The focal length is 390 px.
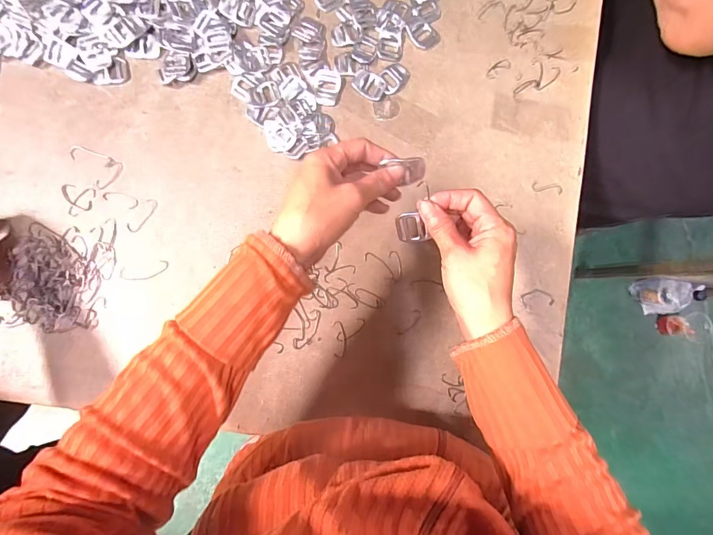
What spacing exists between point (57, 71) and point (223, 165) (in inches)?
8.66

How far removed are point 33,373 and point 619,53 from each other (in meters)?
0.829

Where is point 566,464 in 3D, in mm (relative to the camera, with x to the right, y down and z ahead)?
(141, 132, 263)

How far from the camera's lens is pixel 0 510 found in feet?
0.719

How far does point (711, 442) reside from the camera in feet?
4.537

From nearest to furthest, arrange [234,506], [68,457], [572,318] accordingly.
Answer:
[68,457] → [234,506] → [572,318]

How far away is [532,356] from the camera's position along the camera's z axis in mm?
279

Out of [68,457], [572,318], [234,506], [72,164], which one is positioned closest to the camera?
[68,457]

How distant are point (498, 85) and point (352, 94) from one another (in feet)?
0.600

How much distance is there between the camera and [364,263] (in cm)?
45.7

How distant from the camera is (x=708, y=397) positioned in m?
1.384

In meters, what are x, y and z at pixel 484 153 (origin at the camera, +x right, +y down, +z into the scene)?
(0.156, -0.139, 0.473)

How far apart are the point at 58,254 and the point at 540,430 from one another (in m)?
0.500

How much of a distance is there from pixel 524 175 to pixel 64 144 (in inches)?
21.08

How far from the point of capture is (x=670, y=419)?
133.5cm

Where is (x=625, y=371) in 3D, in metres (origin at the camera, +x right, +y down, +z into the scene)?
(0.911, 0.352, 1.312)

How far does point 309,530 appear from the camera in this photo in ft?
0.679

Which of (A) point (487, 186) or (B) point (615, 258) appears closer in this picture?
(A) point (487, 186)

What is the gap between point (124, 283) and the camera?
44.6 cm

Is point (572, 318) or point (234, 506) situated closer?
point (234, 506)

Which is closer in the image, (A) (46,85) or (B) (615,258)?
(A) (46,85)

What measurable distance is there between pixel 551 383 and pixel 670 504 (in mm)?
1593

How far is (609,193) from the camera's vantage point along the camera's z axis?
23.05 inches
